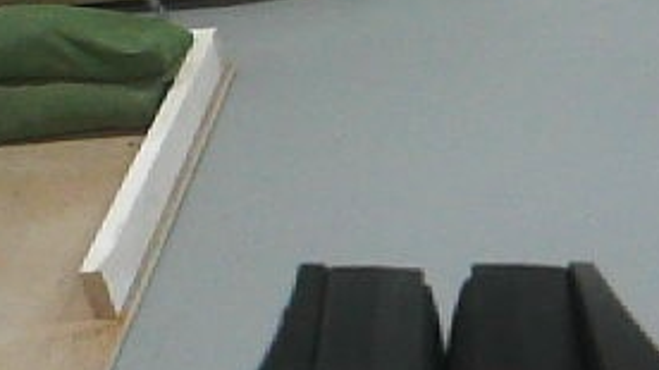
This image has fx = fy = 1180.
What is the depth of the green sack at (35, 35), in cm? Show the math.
Actual span ≈ 12.0 cm
Edge pixels: (34, 7), (38, 80)
Span in the image = √((38 - 34)² + (80 - 7)²) = 73 px
Distance = focal length · actual span / span in the image = 1180 · 12.0 / 73 = 194.0 cm
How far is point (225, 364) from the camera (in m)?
1.433
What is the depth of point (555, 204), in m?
1.636
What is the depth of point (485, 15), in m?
2.169
